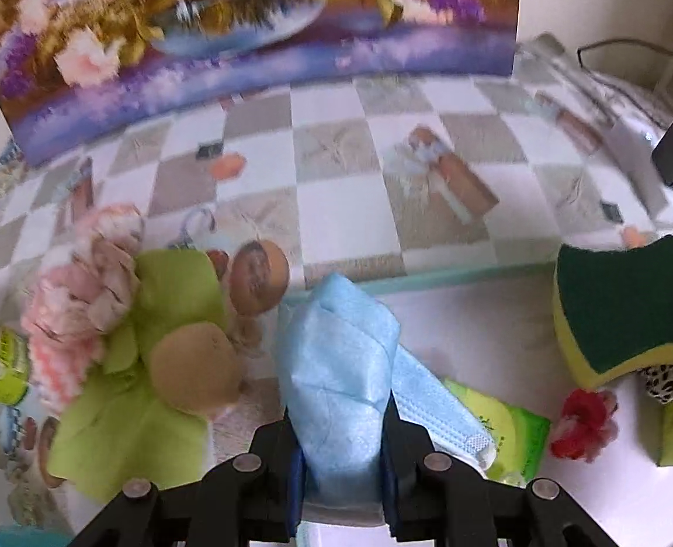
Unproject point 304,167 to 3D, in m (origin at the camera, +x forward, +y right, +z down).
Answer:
(0.263, -0.024, -0.081)

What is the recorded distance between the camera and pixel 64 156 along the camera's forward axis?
12.85 inches

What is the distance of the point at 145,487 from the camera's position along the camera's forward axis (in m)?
0.061

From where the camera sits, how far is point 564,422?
145 millimetres

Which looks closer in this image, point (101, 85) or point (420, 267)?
point (420, 267)

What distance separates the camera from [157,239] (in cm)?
24.6

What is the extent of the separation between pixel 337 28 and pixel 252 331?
28.6 cm

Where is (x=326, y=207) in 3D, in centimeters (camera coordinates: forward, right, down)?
(24.4, -0.7, -4.6)

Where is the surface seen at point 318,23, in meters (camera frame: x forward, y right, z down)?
(0.280, -0.017, -0.240)

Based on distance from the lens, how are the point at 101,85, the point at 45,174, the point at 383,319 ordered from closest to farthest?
1. the point at 383,319
2. the point at 101,85
3. the point at 45,174

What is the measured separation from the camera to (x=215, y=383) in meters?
0.175

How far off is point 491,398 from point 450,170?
0.170 metres

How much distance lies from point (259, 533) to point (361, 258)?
17.8 cm

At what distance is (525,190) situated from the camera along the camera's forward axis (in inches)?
9.51

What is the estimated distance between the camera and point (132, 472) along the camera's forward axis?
0.159m

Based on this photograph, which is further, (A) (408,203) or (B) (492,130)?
(B) (492,130)

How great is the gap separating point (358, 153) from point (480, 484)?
0.803 ft

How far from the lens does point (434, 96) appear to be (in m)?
0.301

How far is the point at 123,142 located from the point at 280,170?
0.200 metres

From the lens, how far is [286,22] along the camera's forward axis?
0.907ft

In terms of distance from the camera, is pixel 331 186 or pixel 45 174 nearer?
pixel 331 186

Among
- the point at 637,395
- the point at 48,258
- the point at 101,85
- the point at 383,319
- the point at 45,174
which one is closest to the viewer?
the point at 383,319

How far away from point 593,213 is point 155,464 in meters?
0.354
